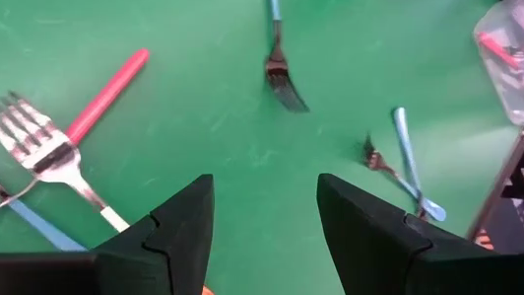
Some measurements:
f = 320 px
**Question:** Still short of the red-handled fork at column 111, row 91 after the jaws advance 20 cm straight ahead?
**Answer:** nope

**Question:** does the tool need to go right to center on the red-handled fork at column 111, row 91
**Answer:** nope

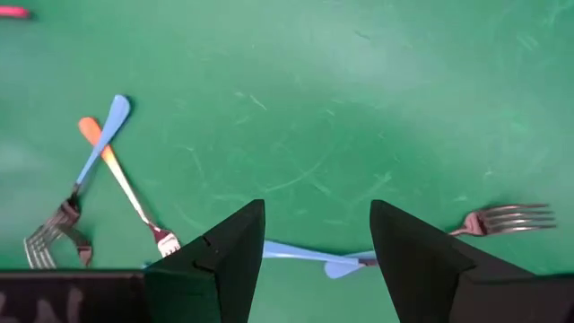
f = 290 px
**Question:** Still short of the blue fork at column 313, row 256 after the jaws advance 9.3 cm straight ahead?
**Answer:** yep

